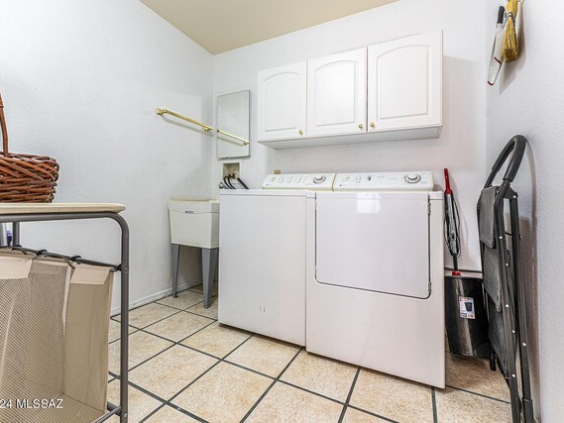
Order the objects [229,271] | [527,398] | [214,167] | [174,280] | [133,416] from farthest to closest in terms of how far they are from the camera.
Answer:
1. [214,167]
2. [174,280]
3. [229,271]
4. [133,416]
5. [527,398]

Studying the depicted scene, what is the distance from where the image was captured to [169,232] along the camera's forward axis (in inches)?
94.2

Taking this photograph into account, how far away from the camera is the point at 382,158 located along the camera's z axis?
2.00 meters

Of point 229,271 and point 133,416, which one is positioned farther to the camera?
point 229,271

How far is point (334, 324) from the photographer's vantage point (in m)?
1.46

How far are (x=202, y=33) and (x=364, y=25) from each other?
4.77ft

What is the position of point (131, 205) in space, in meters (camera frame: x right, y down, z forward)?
(-1.18, -0.05, 2.08)

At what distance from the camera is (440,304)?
1217mm

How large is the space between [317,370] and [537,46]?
1737 mm

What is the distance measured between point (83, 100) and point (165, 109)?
614 mm

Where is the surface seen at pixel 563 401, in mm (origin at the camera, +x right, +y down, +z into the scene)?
(858, 579, 756)

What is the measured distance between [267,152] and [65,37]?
155cm

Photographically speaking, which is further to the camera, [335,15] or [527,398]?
[335,15]

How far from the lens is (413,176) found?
5.38 feet

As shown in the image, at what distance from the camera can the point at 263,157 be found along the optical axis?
8.22 feet

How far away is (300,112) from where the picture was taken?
1.94 m

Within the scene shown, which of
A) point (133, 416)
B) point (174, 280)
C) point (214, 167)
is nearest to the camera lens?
point (133, 416)

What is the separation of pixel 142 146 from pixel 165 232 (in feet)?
2.47

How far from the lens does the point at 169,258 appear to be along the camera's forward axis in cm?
239

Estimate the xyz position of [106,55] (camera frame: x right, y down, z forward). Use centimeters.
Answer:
(-125, -111, 190)

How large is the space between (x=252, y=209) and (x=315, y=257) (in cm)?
54

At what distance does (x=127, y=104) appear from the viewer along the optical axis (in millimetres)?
2025

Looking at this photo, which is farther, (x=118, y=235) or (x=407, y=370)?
(x=118, y=235)
